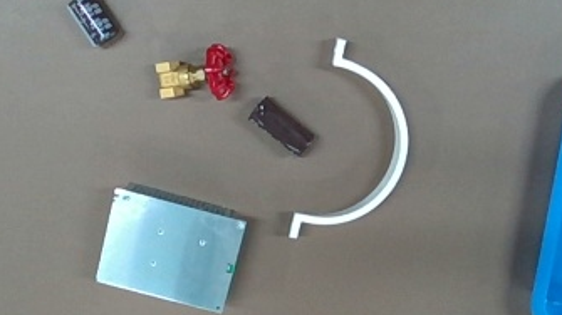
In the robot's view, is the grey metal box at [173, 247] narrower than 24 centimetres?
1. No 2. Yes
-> 2
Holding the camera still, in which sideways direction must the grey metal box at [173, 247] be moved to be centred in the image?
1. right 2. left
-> 1
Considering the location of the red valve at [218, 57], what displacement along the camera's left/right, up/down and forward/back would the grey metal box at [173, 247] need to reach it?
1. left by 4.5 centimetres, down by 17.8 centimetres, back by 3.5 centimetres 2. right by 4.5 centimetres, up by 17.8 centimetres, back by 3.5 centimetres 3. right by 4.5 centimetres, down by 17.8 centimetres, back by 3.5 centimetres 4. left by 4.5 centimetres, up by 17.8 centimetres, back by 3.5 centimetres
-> 2
